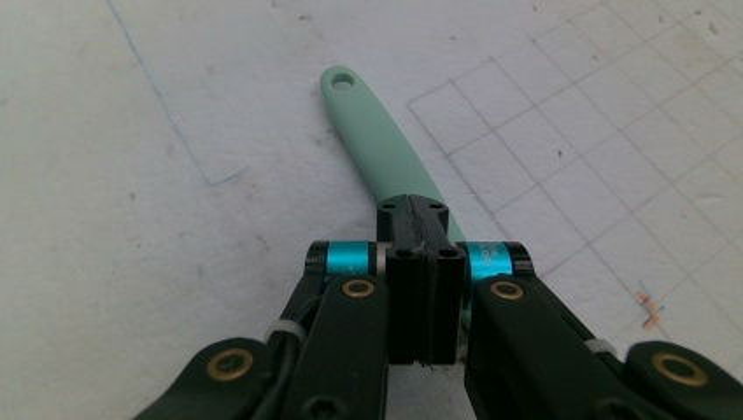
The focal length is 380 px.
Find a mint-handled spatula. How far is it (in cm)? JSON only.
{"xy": [388, 161], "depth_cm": 10.2}
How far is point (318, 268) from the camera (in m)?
0.08
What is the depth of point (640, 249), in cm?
11.6
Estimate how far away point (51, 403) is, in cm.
9.4
